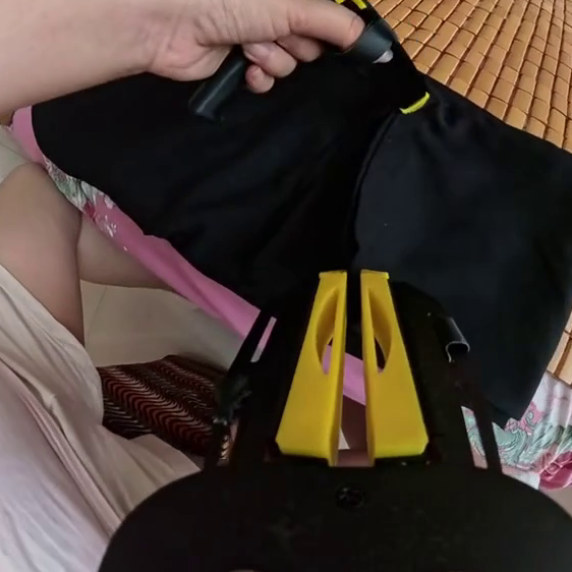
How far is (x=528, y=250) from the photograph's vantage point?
15.8 cm

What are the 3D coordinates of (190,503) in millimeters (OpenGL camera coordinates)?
(-22, -43, -48)

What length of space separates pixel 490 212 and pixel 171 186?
24.9 cm

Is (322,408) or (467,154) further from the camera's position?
(467,154)

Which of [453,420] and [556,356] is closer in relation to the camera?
[453,420]

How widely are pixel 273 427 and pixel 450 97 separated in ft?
0.88

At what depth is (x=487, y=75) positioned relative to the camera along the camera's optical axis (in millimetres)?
193

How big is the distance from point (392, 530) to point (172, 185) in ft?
0.81

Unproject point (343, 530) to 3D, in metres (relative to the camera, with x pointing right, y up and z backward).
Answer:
(0.007, -0.044, -0.040)

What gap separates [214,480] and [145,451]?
0.23 m

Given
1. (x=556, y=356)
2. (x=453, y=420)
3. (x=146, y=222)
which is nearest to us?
(x=453, y=420)

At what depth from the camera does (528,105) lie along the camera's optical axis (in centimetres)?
17.7

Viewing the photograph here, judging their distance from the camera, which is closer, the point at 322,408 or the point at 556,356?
the point at 322,408

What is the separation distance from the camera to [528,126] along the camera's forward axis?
0.573ft

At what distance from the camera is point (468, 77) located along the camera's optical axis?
0.646 ft

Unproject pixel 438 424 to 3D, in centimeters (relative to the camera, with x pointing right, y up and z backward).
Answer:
(3.4, -3.3, -5.6)

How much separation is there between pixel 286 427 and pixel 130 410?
391mm

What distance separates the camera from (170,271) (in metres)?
0.26

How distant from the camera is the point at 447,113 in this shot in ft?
0.59

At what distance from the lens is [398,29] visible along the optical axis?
22.4 centimetres

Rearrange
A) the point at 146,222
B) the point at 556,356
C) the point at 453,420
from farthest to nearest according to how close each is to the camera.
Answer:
the point at 146,222 > the point at 556,356 > the point at 453,420

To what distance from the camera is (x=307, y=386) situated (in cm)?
7.3

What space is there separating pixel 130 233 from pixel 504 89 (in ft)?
1.34
